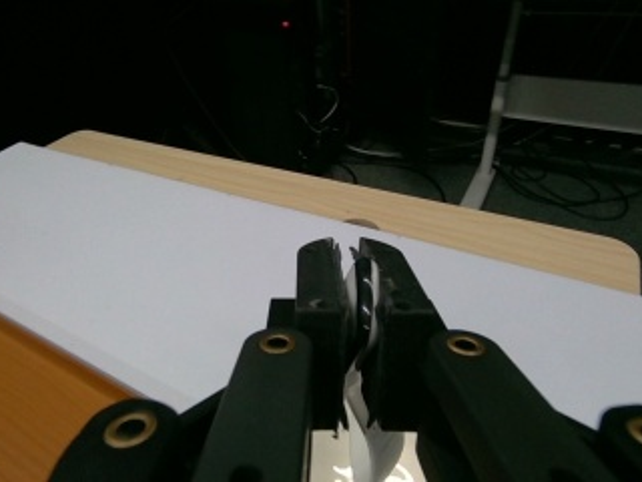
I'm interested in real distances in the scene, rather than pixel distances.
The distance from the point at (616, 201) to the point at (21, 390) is 1.78 m.
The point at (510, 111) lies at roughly 1.50 m from the camera.
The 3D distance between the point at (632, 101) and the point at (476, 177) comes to 0.52 m.
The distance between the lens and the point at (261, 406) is 0.06 m.
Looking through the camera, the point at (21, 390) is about 0.30 m away.
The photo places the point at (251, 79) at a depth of 1.46 m.
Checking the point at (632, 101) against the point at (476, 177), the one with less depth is the point at (632, 101).
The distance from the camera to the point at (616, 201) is 1.55 m.
